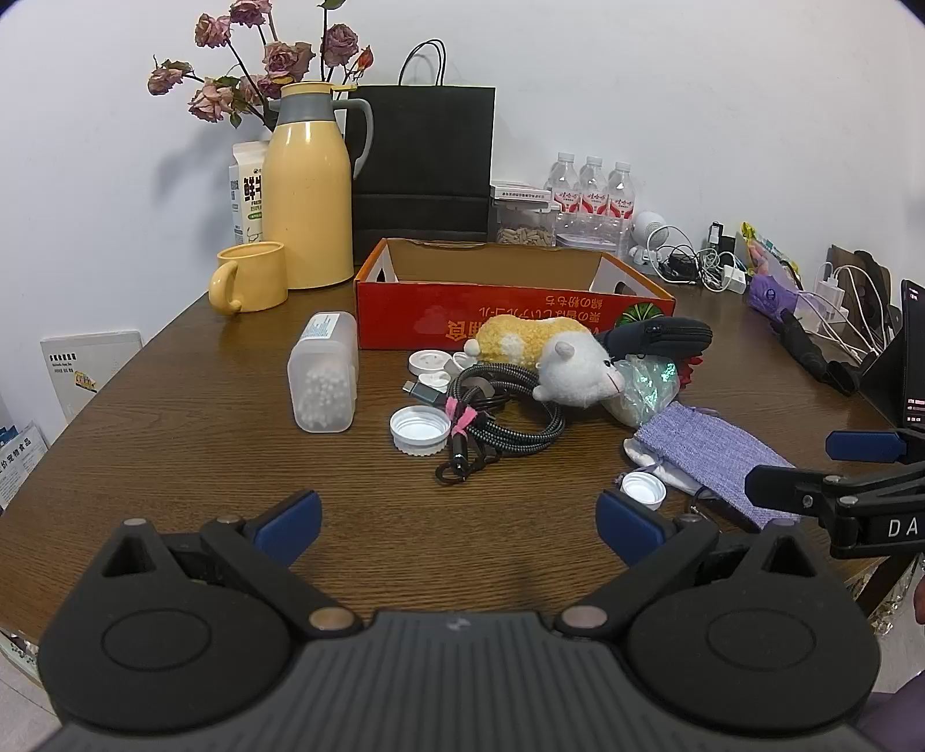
camera-frame move from the red cardboard box near (422, 293) to the plush hamster near (506, 338): 7.3 cm right, 4.6 cm down and 4.2 cm back
Carrying the purple cloth pouch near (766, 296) to the small white plastic bottle cap near (419, 427) means a horizontal move to the left in the frame.
the plush hamster is the destination; in depth from the camera, the purple cloth pouch goes closer
For the yellow jug to be centred across the width of the image, it must move to the right.
In this shot, the vertical image direction of the red cardboard box near (422, 293) with respect to the small white plastic bottle cap near (419, 427) is up.
versus the yellow jug, the plush hamster in camera depth: closer
The vertical direction in the picture that takes the yellow jug to the purple cloth pouch is down.
